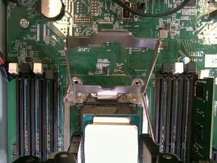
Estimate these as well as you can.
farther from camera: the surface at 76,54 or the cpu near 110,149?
The surface at 76,54.

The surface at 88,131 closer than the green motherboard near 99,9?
Yes.

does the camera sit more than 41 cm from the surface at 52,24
No.

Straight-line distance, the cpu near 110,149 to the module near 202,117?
7.9 cm.

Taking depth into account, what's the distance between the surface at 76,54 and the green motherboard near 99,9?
4.5 cm.

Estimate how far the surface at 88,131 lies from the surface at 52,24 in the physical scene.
9.8 cm.

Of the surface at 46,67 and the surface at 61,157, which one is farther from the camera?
The surface at 46,67.

